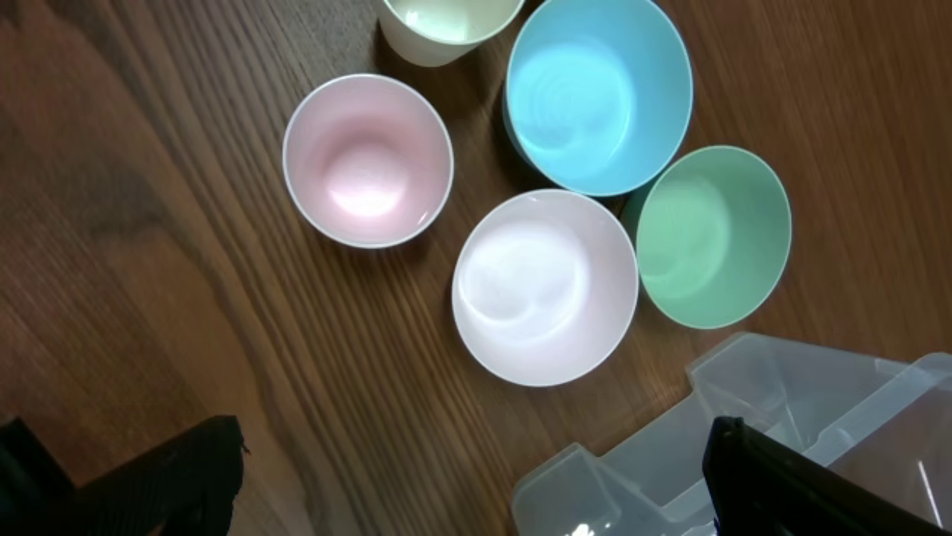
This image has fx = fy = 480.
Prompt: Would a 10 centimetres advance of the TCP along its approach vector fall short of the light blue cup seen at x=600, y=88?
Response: Yes.

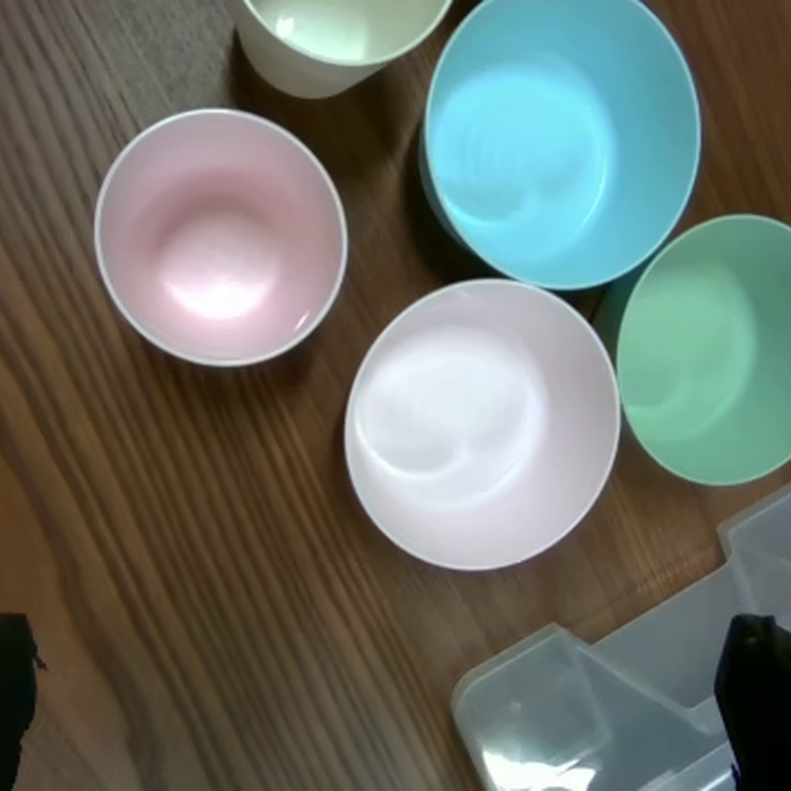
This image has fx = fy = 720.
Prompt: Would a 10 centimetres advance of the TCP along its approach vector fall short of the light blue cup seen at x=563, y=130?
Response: Yes.

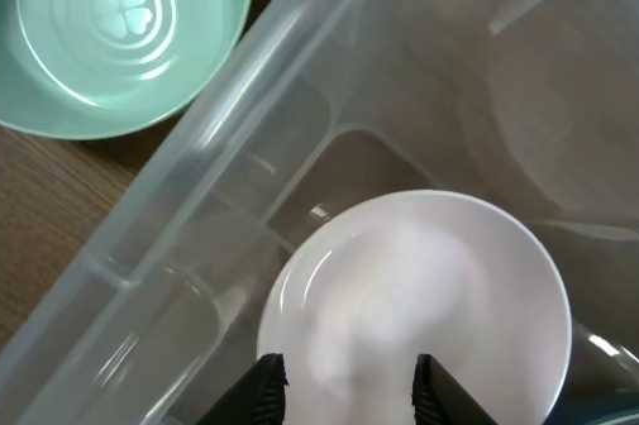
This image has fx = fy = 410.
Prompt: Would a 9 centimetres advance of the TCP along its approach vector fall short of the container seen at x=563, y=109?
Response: Yes.

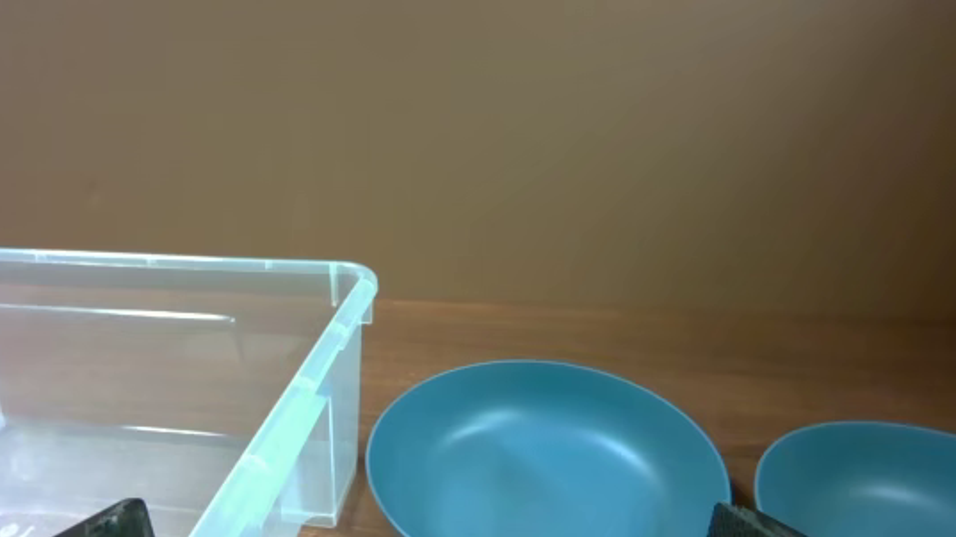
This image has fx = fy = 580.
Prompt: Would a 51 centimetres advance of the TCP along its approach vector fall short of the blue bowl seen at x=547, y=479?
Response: No.

